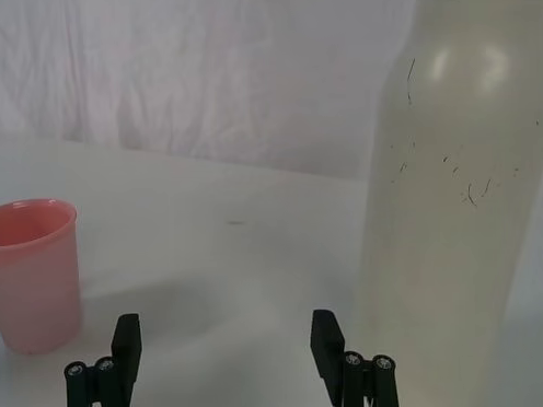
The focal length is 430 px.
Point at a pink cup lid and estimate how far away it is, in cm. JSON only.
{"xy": [24, 272], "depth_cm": 24.9}
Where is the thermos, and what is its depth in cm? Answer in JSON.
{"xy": [462, 181], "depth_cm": 16.2}
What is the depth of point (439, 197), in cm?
17.0
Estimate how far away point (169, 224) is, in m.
0.441
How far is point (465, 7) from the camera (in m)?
0.150
